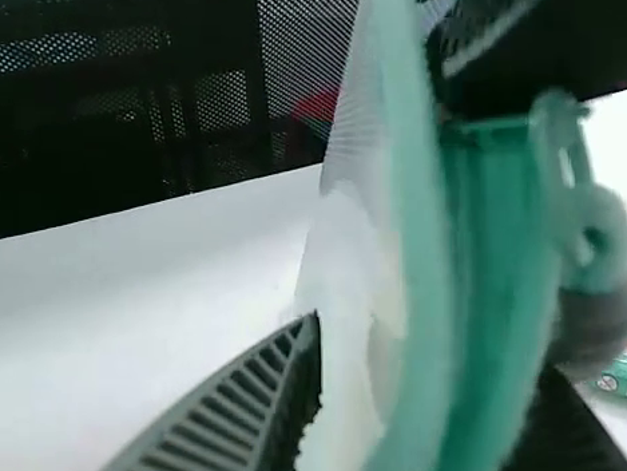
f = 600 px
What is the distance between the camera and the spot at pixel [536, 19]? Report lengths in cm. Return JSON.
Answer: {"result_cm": 7.6}
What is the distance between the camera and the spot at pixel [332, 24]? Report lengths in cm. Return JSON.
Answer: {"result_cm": 53.6}
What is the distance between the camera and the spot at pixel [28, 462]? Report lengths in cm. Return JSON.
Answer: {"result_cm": 30.0}
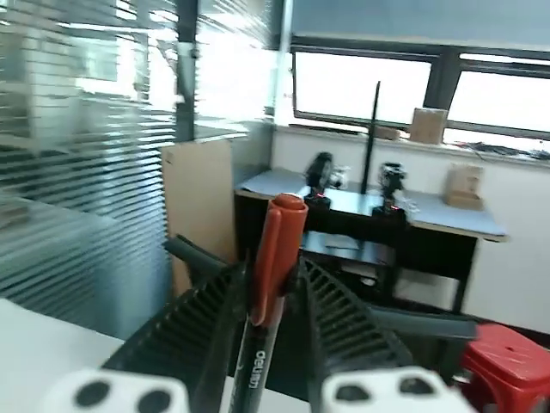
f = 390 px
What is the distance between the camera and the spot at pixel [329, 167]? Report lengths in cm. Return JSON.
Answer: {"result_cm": 136.5}
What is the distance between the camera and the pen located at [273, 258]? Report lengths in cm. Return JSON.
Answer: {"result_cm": 13.3}
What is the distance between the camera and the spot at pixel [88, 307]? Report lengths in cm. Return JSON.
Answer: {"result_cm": 111.6}
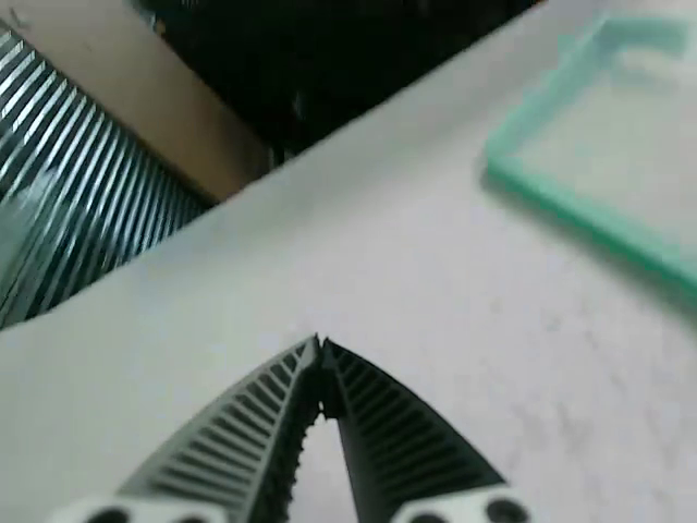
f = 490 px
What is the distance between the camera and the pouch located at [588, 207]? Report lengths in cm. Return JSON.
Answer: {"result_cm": 27.4}
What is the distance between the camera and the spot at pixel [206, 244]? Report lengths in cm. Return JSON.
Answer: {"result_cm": 48.9}
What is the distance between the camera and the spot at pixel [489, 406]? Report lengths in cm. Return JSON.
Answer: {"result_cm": 23.8}
